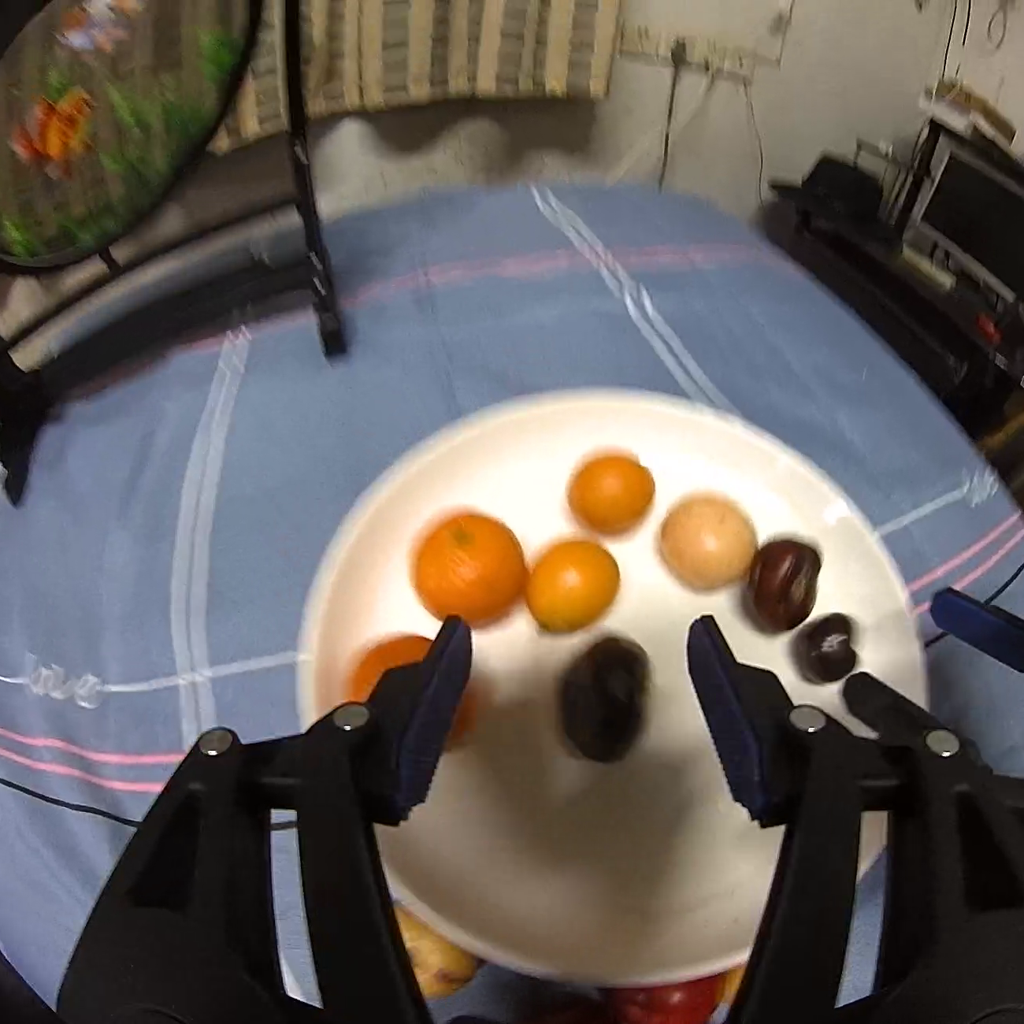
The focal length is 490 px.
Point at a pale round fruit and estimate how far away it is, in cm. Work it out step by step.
Location: (708, 540)
Edge pixels: (664, 519), (749, 566)
Size in the image = √((749 - 664)² + (566 - 519)²) = 97 px
Physical size ≈ 4.2 cm
Depth = focal length · physical size / size in the image = 490 · 4.2 / 97 = 21.2 cm
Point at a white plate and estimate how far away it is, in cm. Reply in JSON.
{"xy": [547, 851], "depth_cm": 14.1}
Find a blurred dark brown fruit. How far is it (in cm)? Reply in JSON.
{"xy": [606, 698], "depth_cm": 14.2}
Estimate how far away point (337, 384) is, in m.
0.280
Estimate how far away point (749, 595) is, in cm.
19.3
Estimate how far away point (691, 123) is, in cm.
81.8
